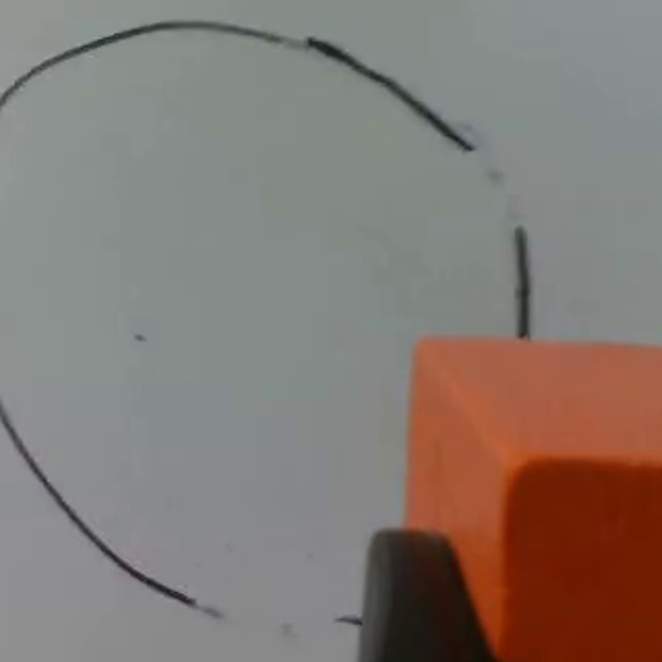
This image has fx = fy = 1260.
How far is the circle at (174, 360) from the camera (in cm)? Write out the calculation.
Actual size ≈ 12.8 cm
Edges: (76, 527), (353, 58)
Apparent size = sqrt((353 - 76)^2 + (527 - 58)^2) = 545 px
Distance = focal length * actual size / apparent size = 1260 * 12.8 / 545 = 29.6 cm
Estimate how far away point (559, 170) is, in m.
0.292
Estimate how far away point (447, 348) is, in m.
0.141
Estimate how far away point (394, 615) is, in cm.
9.7
